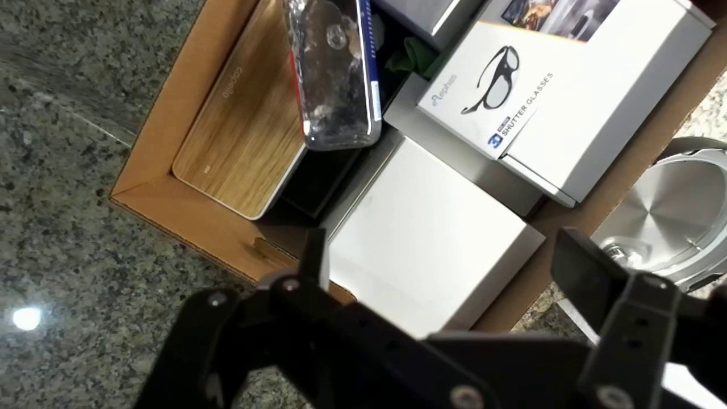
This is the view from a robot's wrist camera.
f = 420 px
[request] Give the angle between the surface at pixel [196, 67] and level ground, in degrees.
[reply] approximately 89°
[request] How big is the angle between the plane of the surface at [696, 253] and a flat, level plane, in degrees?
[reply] approximately 29°
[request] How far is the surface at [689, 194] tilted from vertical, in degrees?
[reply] approximately 60°
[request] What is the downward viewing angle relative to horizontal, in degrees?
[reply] approximately 79°
